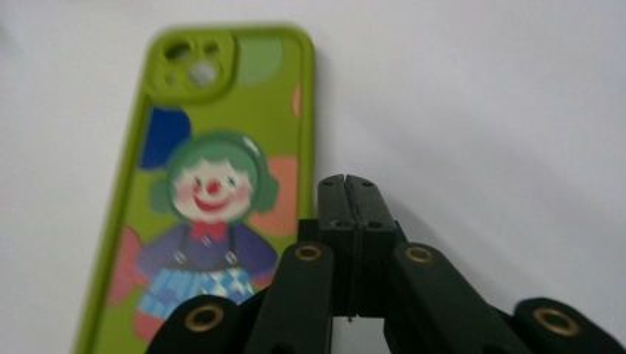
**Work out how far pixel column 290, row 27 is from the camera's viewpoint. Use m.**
0.141 meters

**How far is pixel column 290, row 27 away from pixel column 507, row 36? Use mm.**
97 millimeters

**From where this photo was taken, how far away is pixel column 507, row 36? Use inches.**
5.6 inches

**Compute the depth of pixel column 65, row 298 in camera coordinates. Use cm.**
11.9 centimeters

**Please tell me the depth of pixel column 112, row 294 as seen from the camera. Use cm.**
10.9 centimeters

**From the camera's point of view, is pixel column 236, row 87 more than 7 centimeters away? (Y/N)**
Y

